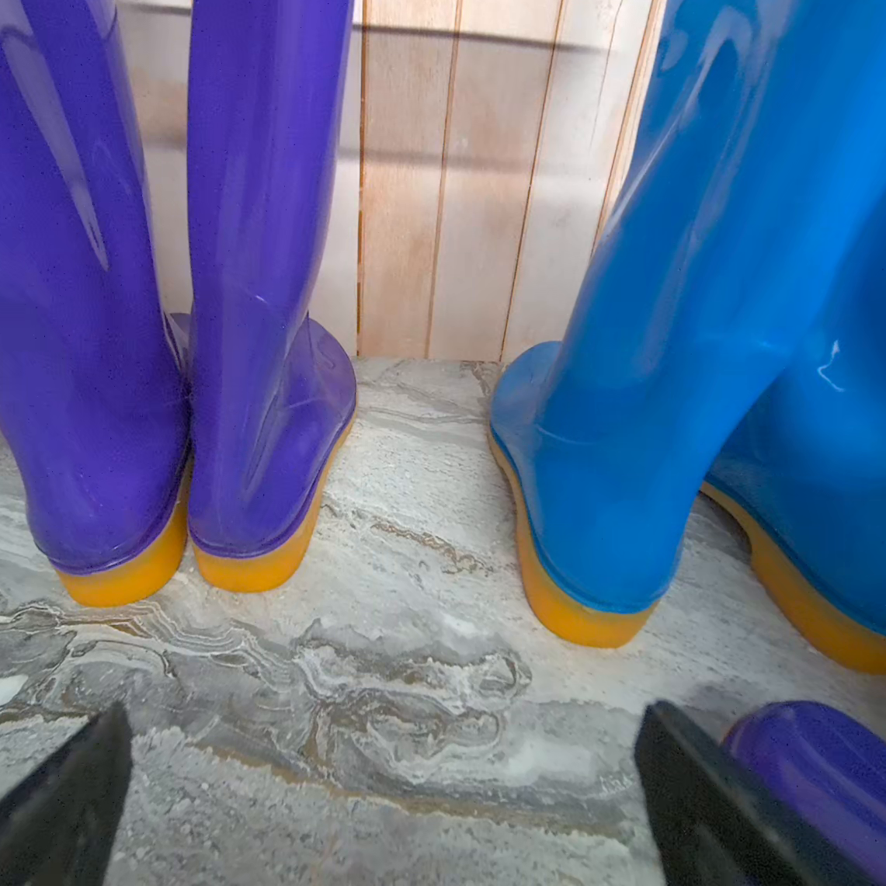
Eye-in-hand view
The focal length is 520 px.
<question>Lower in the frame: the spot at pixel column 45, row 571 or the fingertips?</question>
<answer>the fingertips</answer>
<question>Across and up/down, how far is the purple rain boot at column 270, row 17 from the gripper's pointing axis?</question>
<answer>3 cm to the left / 11 cm up</answer>
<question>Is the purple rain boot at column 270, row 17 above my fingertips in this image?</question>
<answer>yes</answer>
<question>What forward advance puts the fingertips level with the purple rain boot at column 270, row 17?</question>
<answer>9 cm</answer>
